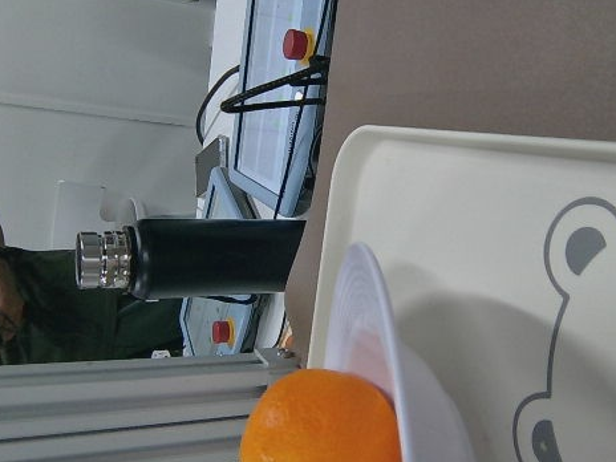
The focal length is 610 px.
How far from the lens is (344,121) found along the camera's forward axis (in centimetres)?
36.8

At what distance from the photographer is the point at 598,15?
20.1cm

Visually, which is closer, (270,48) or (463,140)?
(463,140)

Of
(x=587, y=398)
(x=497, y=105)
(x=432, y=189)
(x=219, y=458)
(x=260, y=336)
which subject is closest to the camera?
(x=587, y=398)

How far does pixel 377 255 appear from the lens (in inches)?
12.69

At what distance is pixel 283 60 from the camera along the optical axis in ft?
2.217

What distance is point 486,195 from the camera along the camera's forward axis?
245mm

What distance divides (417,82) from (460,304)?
0.370 ft

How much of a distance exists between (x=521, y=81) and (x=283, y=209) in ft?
1.424

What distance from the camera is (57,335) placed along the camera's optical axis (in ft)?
4.319

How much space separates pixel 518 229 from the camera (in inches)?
8.98

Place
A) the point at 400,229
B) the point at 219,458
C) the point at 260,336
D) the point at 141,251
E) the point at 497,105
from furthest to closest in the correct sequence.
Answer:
the point at 260,336, the point at 141,251, the point at 219,458, the point at 400,229, the point at 497,105

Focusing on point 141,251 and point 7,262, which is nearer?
point 141,251

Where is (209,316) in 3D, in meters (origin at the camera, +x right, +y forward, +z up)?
(-0.141, 0.890, -0.123)

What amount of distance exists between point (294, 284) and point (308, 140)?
0.238m

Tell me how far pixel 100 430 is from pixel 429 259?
0.212 meters

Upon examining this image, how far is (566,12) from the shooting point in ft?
0.703

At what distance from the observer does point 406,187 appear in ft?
0.983

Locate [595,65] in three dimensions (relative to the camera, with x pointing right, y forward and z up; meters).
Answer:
(0.098, 0.201, 0.056)

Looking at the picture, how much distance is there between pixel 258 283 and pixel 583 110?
0.413 metres

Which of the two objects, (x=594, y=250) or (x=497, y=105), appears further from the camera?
(x=497, y=105)

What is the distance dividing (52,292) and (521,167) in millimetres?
1283

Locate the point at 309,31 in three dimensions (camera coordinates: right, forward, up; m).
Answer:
(0.002, 0.602, 0.196)
